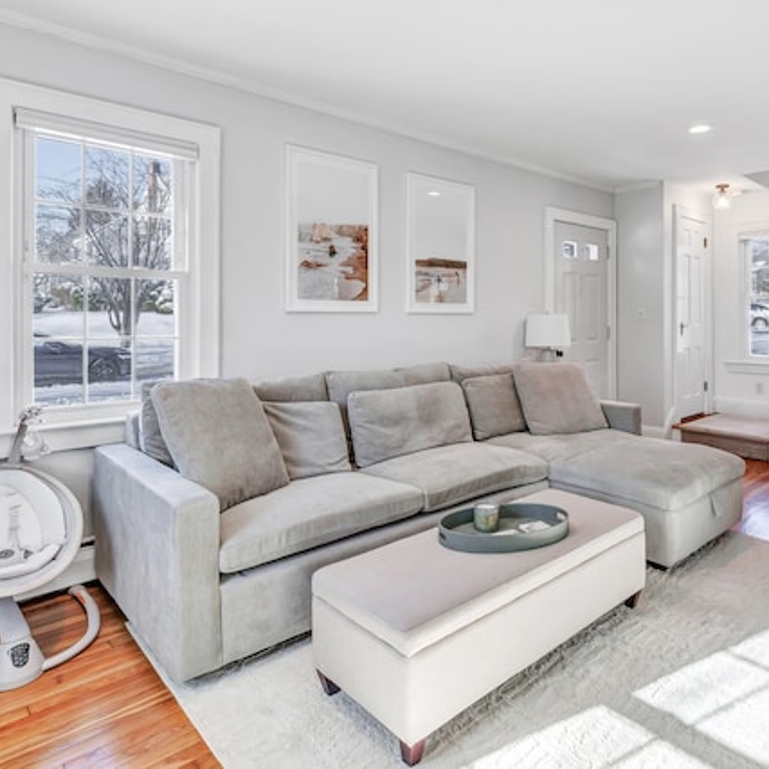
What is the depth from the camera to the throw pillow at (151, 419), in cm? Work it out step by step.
Edges: (152, 382), (158, 461)
Real span across the line of sight ≈ 33.6 cm
Span in the image = sqrt((158 - 152)^2 + (461 - 382)^2) = 79 px
Focal length ≈ 610 px
Distance from the camera = focal length * real span / span in the image = 610 * 33.6 / 79 = 259.4 cm
